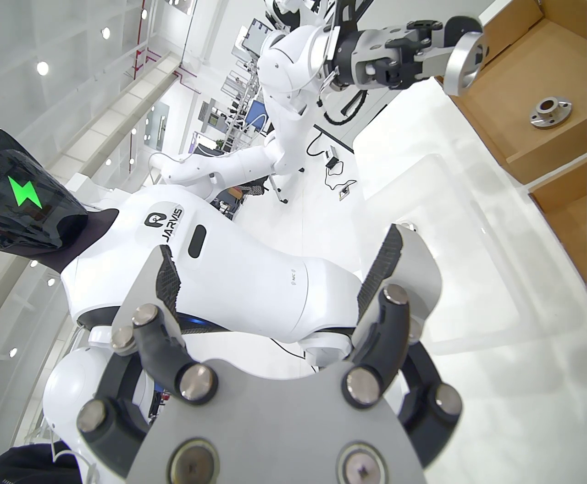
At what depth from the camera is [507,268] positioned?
11.50 inches

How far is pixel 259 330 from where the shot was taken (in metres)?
0.480

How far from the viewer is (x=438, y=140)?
471mm

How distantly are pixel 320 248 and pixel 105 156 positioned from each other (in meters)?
4.973

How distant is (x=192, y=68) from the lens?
17.035 feet

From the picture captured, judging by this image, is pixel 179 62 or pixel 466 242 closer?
pixel 466 242

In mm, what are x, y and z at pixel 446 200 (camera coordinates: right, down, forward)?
(322, -68, 409)

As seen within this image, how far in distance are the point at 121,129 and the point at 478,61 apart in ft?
20.000

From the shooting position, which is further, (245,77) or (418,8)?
(245,77)

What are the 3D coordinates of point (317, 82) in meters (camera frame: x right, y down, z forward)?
(0.048, -0.204, 0.285)

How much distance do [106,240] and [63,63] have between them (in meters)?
5.549

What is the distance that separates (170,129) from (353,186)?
538.6cm

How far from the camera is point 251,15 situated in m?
3.989

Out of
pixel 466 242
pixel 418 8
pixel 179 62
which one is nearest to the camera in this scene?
pixel 466 242

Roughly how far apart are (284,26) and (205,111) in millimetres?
4191

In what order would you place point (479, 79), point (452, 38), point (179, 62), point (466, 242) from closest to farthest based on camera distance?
point (452, 38) → point (466, 242) → point (479, 79) → point (179, 62)

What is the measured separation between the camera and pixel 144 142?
17.692 feet

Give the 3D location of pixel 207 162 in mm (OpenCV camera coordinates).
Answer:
(-187, -182, 551)

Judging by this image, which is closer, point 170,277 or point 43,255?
point 170,277

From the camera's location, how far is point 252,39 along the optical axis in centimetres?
388.8

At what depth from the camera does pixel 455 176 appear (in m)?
0.410

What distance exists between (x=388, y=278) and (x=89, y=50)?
249.23 inches

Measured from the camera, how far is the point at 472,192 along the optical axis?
1.220 feet
